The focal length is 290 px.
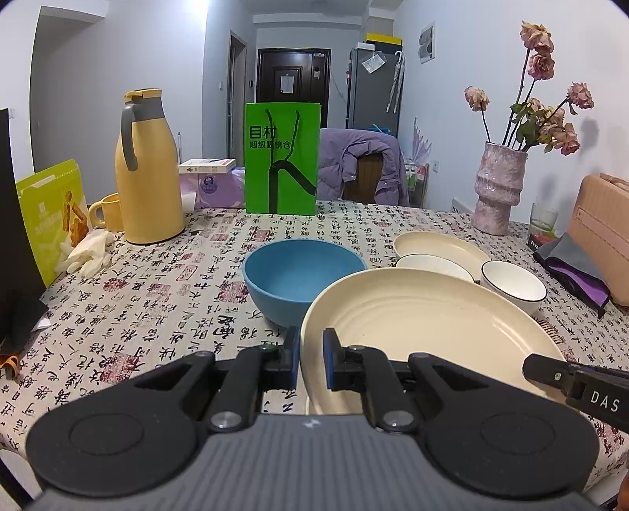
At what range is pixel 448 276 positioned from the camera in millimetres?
224

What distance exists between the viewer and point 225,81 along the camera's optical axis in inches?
115.10

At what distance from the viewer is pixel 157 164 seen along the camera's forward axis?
488mm

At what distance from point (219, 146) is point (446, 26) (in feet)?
8.786

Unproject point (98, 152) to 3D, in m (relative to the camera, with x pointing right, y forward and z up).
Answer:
(-2.477, 2.540, 1.254)

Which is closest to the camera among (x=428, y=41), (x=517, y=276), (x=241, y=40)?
(x=517, y=276)

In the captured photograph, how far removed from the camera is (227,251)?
53.0cm

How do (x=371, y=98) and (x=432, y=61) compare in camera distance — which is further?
(x=371, y=98)

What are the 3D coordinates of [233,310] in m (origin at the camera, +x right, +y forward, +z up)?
(-0.107, 0.381, -0.066)

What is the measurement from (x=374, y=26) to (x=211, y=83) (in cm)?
221.0

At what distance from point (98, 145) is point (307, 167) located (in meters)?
3.259

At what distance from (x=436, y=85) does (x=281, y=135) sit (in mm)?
1853

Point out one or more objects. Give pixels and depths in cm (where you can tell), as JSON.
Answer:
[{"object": "wall", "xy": [590, 130]}, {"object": "dried flowers", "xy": [550, 118]}, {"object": "table", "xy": [157, 283], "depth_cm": 42.1}]

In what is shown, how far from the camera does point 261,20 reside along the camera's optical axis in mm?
3476

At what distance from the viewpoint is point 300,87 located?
426.6cm

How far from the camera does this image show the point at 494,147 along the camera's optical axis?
607mm

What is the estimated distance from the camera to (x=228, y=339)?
33.2cm

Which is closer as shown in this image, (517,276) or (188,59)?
(517,276)
